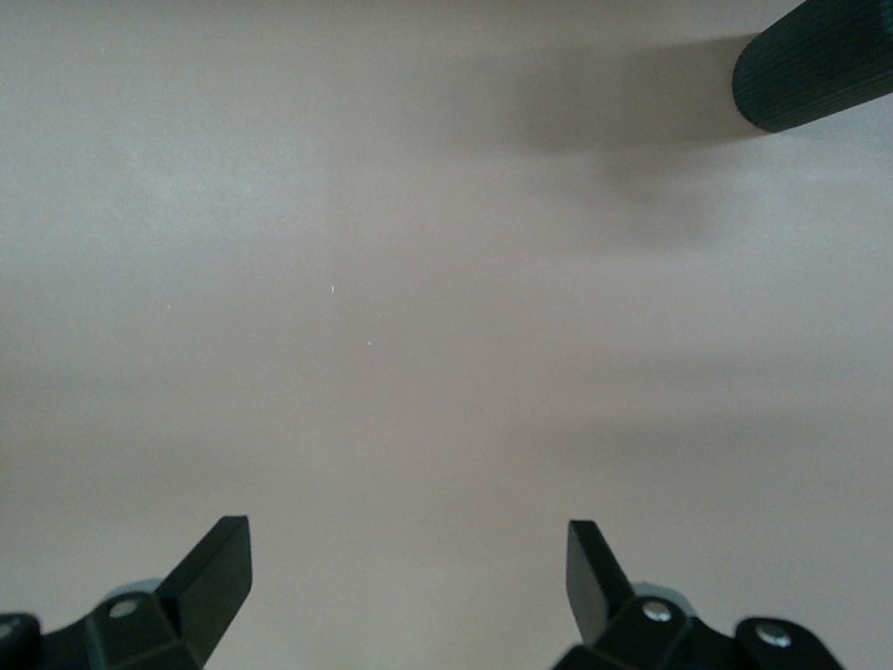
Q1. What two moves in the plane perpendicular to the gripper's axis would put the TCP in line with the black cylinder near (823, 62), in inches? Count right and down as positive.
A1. 11.1, -9.1

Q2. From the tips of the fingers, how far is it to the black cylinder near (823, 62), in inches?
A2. 17.3

